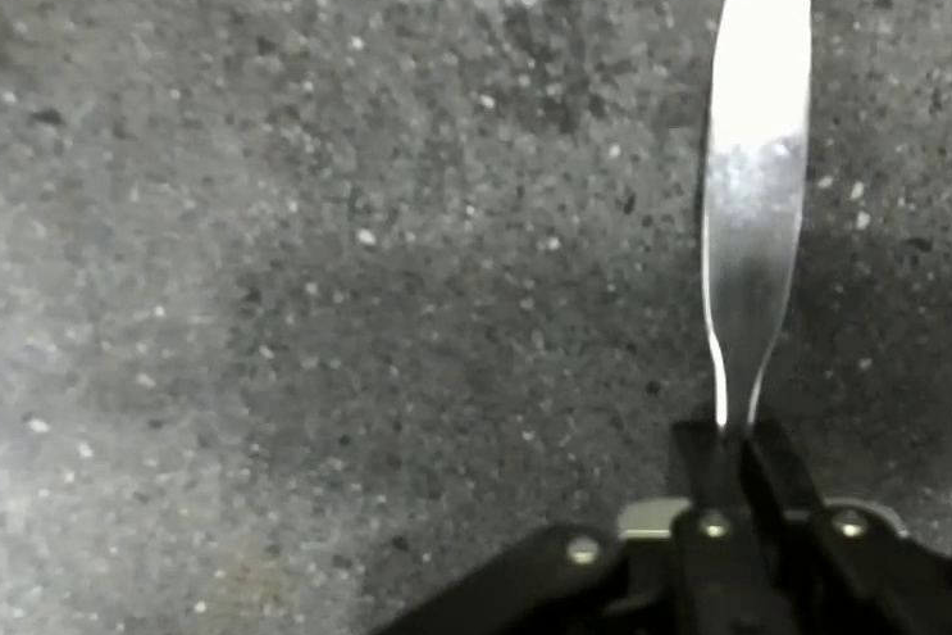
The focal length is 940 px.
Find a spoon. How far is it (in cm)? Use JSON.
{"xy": [756, 176], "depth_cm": 15.4}
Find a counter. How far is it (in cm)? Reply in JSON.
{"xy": [110, 367], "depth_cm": 17.5}
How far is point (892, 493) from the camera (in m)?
0.177
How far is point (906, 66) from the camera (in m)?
0.150
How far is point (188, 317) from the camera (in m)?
0.171
